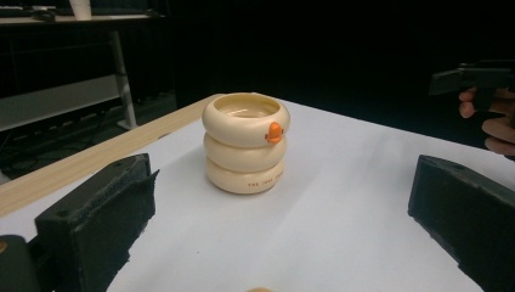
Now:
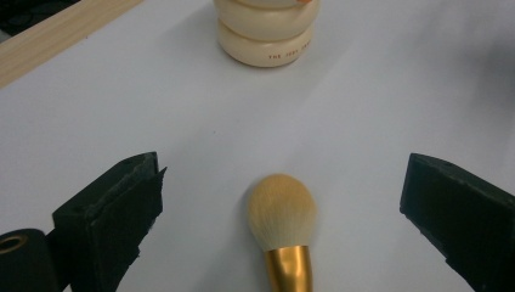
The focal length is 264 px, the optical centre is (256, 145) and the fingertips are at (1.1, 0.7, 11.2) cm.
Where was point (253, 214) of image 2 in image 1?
out of view
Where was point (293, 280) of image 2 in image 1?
out of view
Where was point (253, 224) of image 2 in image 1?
out of view
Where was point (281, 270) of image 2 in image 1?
out of view
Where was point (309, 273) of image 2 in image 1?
out of view
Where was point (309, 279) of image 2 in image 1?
out of view
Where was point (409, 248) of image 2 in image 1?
out of view
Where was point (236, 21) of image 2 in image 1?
[221, 157]
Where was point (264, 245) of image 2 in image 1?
out of view
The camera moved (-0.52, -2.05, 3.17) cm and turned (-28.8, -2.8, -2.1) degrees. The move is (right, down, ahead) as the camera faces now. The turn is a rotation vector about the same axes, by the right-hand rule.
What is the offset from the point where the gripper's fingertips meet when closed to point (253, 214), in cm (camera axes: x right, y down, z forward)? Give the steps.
In image 1: out of view, so can't triangulate
Depth ≈ 17.6 cm
Right of the camera = (x - centre x) * depth / focal length = (253 - 256) * 17.6 / 264 = -0.2 cm
Down from the camera = (y - centre y) * depth / focal length = (214 - 145) * 17.6 / 264 = 4.6 cm
Offset = (right, down, depth) - fingertips = (-0.2, 4.6, 17.6) - (1.1, 0.7, 11.2) = (-1.3, 3.9, 6.4) cm
Between the fingers? no
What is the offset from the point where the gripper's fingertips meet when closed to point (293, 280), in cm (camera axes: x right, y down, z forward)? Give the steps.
In image 1: out of view, so can't triangulate
Depth ≈ 15.7 cm
Right of the camera = (x - centre x) * depth / focal length = (293 - 256) * 15.7 / 264 = 2.2 cm
Down from the camera = (y - centre y) * depth / focal length = (280 - 145) * 15.7 / 264 = 8.0 cm
Offset = (right, down, depth) - fingertips = (2.2, 8.0, 15.7) - (1.1, 0.7, 11.2) = (1.1, 7.3, 4.5) cm
Between the fingers? no
